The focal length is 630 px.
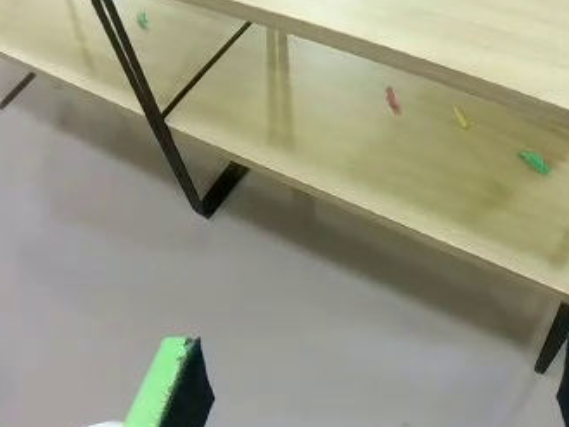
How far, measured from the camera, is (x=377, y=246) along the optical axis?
651 mm

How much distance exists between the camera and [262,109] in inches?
22.22

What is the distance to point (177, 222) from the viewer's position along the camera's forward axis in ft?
2.330

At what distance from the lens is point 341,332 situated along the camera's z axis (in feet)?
1.995

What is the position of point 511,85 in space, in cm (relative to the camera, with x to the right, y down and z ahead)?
(11.6, -6.6, 30.3)

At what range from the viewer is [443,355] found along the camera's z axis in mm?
576

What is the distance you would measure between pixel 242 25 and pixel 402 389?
1.313 feet

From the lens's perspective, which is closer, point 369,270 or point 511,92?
point 511,92

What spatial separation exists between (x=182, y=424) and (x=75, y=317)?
1.939ft

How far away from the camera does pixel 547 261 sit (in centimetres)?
43.4

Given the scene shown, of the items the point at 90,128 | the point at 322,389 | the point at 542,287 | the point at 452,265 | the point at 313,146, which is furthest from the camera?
the point at 90,128

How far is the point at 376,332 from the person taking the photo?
60.2cm

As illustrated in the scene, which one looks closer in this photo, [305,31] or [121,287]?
[305,31]

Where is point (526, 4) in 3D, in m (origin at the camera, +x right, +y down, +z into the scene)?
(0.141, -0.123, 0.334)

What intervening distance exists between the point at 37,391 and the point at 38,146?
0.347 m

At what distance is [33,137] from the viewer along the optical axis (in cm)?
82.6

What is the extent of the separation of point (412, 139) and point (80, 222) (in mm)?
423

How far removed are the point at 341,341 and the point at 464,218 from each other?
0.655ft

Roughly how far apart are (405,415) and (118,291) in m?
0.334

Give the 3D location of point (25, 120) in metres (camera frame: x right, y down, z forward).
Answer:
(-0.378, -0.130, 0.848)

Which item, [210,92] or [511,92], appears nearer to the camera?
[511,92]

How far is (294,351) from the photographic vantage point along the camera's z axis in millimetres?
605

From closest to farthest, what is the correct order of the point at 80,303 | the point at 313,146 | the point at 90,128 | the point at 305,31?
the point at 305,31
the point at 313,146
the point at 80,303
the point at 90,128
